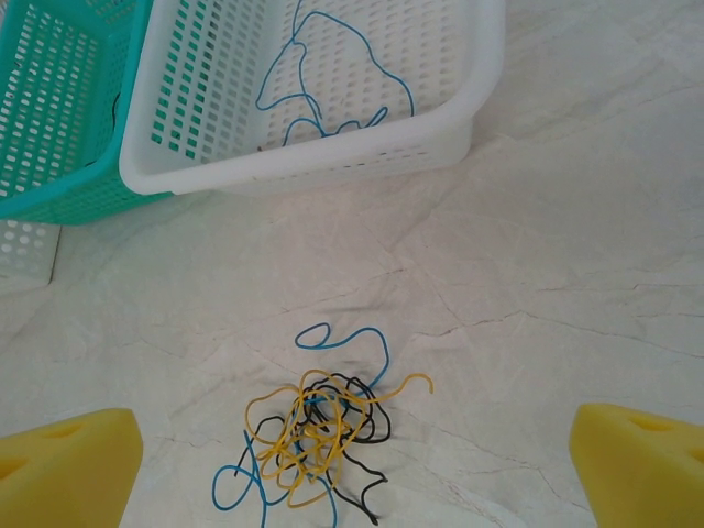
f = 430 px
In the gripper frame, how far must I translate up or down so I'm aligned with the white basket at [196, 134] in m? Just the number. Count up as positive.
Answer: 0.013
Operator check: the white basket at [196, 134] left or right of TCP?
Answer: left
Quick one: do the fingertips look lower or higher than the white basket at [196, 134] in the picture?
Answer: lower
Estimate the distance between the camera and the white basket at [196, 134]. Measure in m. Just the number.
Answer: 0.351
